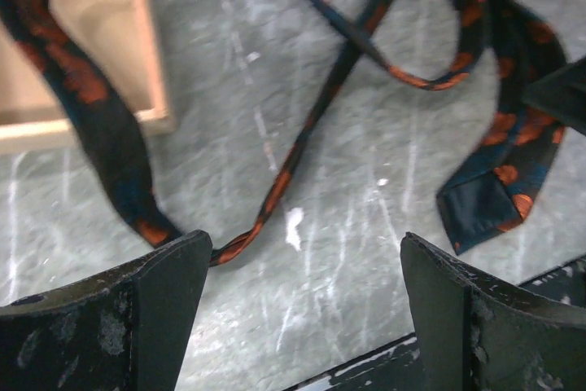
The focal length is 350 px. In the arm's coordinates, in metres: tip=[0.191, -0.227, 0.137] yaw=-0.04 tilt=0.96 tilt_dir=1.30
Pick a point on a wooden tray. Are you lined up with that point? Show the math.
Wooden tray: pixel (27, 132)
Spot straight below the gripper: (263, 227)
Gap right in the image ≈ -0.131 m
Gap up in the image ≈ 0.053 m
Image right, in the arm's axes = (cos(yaw), sin(yaw)) = (cos(-0.04), sin(-0.04)) = (0.999, -0.040)
Image up, in the arm's axes = (-sin(yaw), cos(yaw)) = (0.040, 0.999)
Move = gap right * image right + gap up * image up = -0.131 * (0.999, -0.040) + 0.053 * (0.040, 0.999) = (-0.129, 0.058) m
Goal = tip + move = (0.191, -0.227) + (-0.129, 0.058) = (0.062, -0.169) m
Length of the move = sqrt((-0.129)^2 + 0.058^2) = 0.141 m
Lined up (within 0.02 m)? 0.141 >= 0.02, so no
